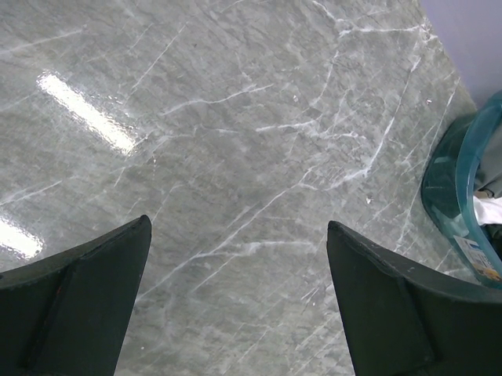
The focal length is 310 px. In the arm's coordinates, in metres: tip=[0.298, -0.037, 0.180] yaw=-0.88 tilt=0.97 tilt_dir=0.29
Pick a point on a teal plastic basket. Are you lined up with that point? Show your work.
Teal plastic basket: at (453, 164)
Spot straight below the gripper: (158, 204)
Gap right in the picture ≈ 0.401 m
Gap up in the picture ≈ 0.052 m
Picture right, in the arm's axes = (cos(yaw), sin(yaw)) = (cos(-0.88), sin(-0.88)) = (0.637, -0.771)
Picture up, in the arm's axes = (-sin(yaw), cos(yaw)) = (0.771, 0.637)
Move = gap right × picture right + gap up × picture up = 0.401 × (0.637, -0.771) + 0.052 × (0.771, 0.637) = (0.296, -0.276) m
Target = tip + move = (0.298, -0.037) + (0.296, -0.276) = (0.594, -0.313) m
Distance to move = √(0.296² + (-0.276)²) = 0.405 m
Lined up (within 0.02 m)? 0.405 ≥ 0.02, so no
